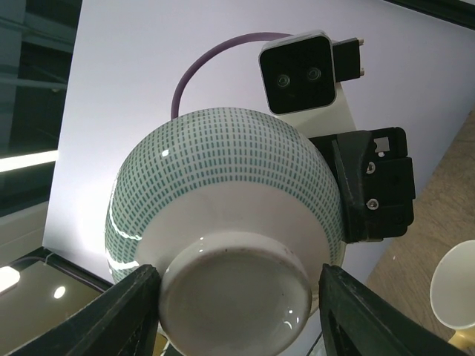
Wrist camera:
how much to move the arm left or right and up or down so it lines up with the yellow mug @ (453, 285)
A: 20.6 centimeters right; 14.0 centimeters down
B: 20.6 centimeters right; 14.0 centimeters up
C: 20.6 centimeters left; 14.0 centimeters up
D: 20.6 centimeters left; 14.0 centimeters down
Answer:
A: 20.6 centimeters right; 14.0 centimeters down
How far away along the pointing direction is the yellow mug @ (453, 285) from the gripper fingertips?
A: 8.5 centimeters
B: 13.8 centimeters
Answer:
B: 13.8 centimeters
